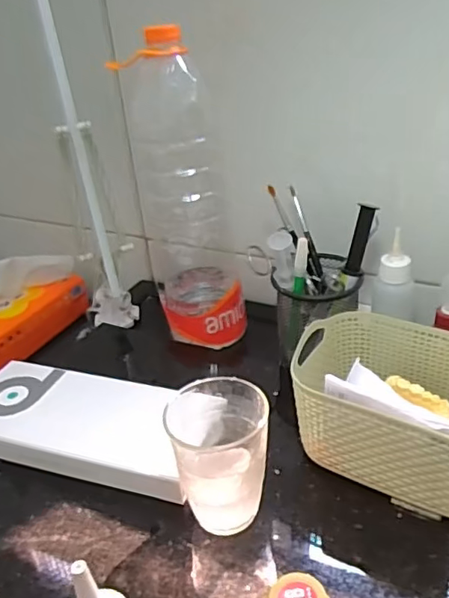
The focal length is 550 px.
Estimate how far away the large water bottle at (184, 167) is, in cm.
55.9
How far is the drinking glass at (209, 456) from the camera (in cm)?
37.5
